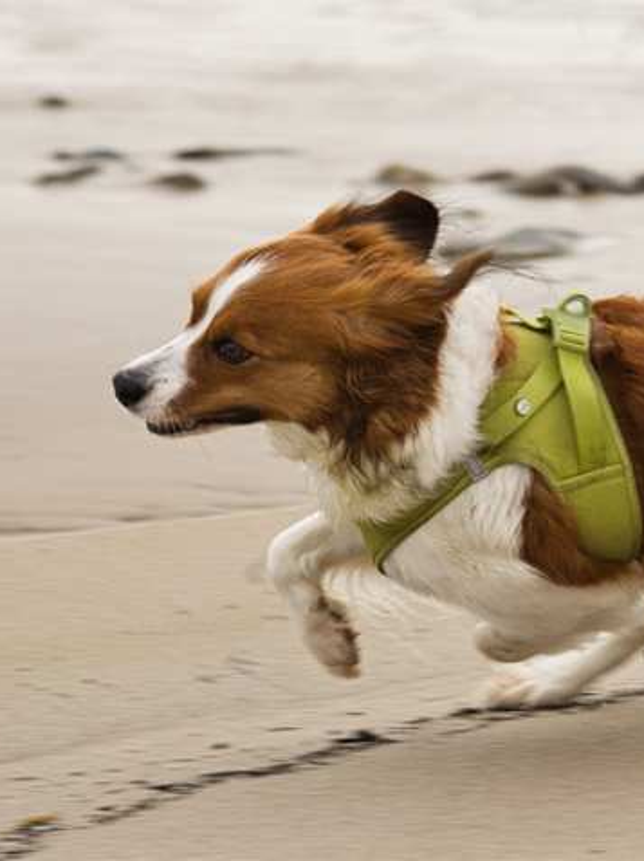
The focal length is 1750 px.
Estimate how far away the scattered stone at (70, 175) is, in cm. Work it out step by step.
Endpoints: (34, 183), (100, 169)
True size ≈ 39.3 cm
Size in pixels = sqrt((100 - 34)^2 + (183 - 169)^2) = 67 px
Distance from the camera = focal length * true size / size in pixels = 1750 * 39.3 / 67 = 1026.5 cm
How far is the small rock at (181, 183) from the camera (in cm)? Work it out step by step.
Endpoints: (149, 182), (206, 182)
True size ≈ 32.6 cm
Size in pixels = 206 - 149 = 57 px
Distance from the camera = focal length * true size / size in pixels = 1750 * 32.6 / 57 = 1000.9 cm
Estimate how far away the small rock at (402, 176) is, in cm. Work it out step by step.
Endpoints: (375, 175), (439, 179)
True size ≈ 38.2 cm
Size in pixels = sqrt((439 - 375)^2 + (179 - 175)^2) = 64 px
Distance from the camera = focal length * true size / size in pixels = 1750 * 38.2 / 64 = 1044.5 cm
